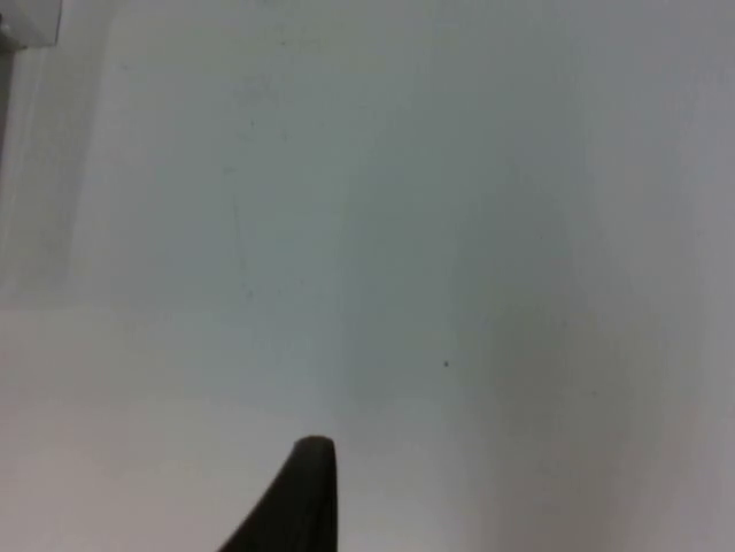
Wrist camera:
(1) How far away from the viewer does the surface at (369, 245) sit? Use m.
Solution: 0.384
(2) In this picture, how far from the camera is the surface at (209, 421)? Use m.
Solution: 0.364
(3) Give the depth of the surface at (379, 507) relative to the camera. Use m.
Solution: 0.343
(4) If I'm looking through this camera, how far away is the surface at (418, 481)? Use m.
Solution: 0.345
